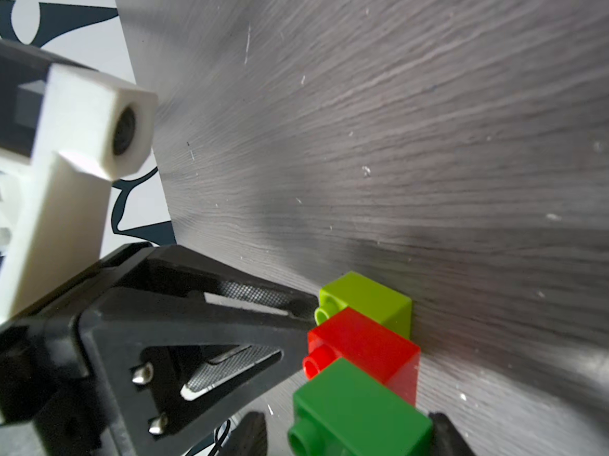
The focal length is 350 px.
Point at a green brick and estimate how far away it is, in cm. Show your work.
Pixel: (358, 427)
Opposite edges: (291, 448), (430, 448)
Span in the image = 430 − 291 = 139 px
Physical span ≈ 3.5 cm
Distance from the camera = focal length × physical span ÷ span in the image = 350 × 3.5 ÷ 139 = 8.8 cm
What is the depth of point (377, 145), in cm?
12.7
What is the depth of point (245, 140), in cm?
22.8
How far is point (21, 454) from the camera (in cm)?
10.6
